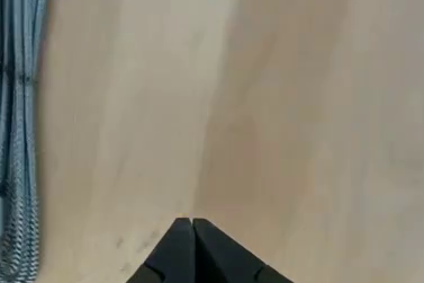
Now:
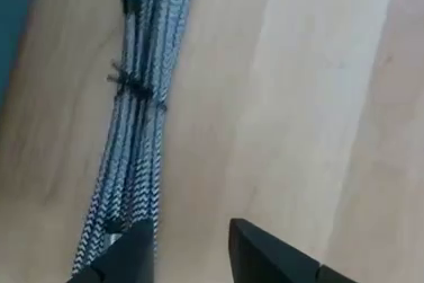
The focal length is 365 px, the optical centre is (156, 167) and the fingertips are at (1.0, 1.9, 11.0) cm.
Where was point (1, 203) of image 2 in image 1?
out of view
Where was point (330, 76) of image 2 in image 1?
[187, 47]
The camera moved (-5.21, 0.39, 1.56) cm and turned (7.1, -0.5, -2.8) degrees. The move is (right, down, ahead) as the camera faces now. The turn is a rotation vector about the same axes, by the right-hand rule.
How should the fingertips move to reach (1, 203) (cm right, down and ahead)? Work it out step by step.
Match in image 1: out of view, so can't triangulate
Depth by eye: about 15.1 cm
Right of the camera = (x - centre x) * depth / focal length = (1 - 156) * 15.1 / 365 = -6.4 cm
Down from the camera = (y - centre y) * depth / focal length = (203 - 167) * 15.1 / 365 = 1.5 cm
Offset = (right, down, depth) - fingertips = (-6.4, 1.5, 15.1) - (1.0, 1.9, 11.0) = (-7.4, -0.4, 4.1) cm
Would the fingertips close on that exact spot? no
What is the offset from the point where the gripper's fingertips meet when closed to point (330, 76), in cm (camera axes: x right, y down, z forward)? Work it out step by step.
Match in image 1: (187, 47)
Lens distortion: small
Corrected for the turn = (187, 47) rotated by (-7.1, 0.5, 2.8) degrees = (194, 97)
Parallax in x = 194 - 330 = -136 px
Pixels from centre = 194 - 156 = 38 px
Depth = (focal length * move right - pixels from centre * move ahead) / parallax = (365 * (-5.21) - 38 * 1.56) / (-136) = (-1901.65 - 59.28) / (-136) = -1960.93 / (-136) = 14.4 cm
Right of the camera = (x - centre x) * depth / focal length = (330 - 156) * 14.4 / 365 = 6.9 cm
Down from the camera = (y - centre y) * depth / focal length = (76 - 167) * 14.4 / 365 = -3.6 cm
Offset = (right, down, depth) - fingertips = (6.9, -3.6, 14.4) - (1.0, 1.9, 11.0) = (5.9, -5.5, 3.4) cm
Would the fingertips close on that exact spot? no
